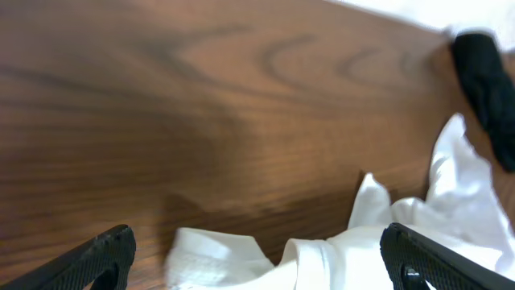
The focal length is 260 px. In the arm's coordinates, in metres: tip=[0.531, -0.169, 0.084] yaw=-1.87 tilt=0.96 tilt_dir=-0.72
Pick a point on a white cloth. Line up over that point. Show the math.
White cloth: at (215, 260)
Going straight down, the gripper lands at: (196, 243)
Gap right in the picture: about 0.011 m
Gap up in the picture: about -0.009 m
Picture right, in the arm's axes = (cos(yaw), sin(yaw)) = (cos(-1.87), sin(-1.87)) = (-0.295, -0.956)
Picture up, in the arm's axes = (-sin(yaw), cos(yaw)) = (0.956, -0.295)
Move = gap right * picture right + gap up * picture up = 0.011 * (-0.295, -0.956) + (-0.009) * (0.956, -0.295) = (-0.012, -0.008) m
New position = tip + move = (0.531, -0.169) + (-0.012, -0.008) = (0.519, -0.177) m
Distance to move = sqrt((-0.012)^2 + (-0.008)^2) = 0.014 m
Lined up before moving (within 0.02 m)? 0.014 < 0.02, so yes
